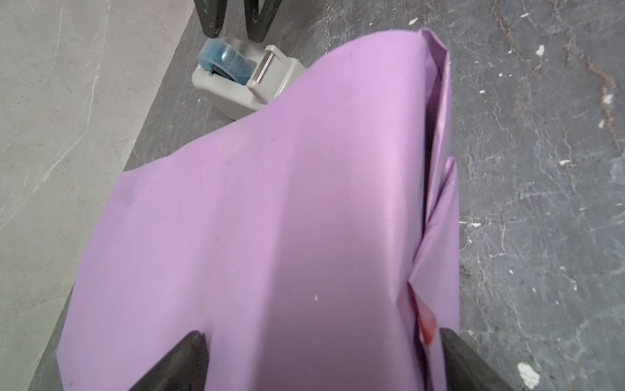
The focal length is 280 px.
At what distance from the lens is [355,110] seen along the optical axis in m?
0.09

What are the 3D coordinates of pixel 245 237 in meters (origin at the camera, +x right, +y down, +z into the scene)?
(-0.024, 0.014, 0.103)

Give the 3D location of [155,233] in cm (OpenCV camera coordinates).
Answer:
(-8.2, 1.8, 14.7)

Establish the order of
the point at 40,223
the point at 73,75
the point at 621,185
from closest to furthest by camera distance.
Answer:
1. the point at 621,185
2. the point at 40,223
3. the point at 73,75

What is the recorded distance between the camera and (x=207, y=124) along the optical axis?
331mm

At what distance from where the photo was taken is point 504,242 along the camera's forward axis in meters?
0.12

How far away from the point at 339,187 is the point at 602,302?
0.11 metres

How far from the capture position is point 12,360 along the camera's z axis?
1.219 ft

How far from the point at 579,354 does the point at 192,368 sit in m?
0.13

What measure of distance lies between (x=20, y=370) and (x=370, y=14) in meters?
0.58

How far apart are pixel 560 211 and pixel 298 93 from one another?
11.9 cm

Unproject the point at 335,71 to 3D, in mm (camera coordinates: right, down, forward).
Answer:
(8, -40, 96)

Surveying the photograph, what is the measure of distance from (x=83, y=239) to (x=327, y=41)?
17.49 inches

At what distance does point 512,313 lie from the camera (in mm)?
112

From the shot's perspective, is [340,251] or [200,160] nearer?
[340,251]

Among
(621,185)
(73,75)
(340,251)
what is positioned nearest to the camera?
(340,251)

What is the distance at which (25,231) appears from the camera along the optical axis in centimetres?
38.2

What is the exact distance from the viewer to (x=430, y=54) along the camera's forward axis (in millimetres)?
84

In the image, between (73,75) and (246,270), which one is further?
(73,75)

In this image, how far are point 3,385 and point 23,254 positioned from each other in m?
0.15

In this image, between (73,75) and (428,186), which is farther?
(73,75)

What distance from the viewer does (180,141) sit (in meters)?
0.36

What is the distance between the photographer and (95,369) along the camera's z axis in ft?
0.44
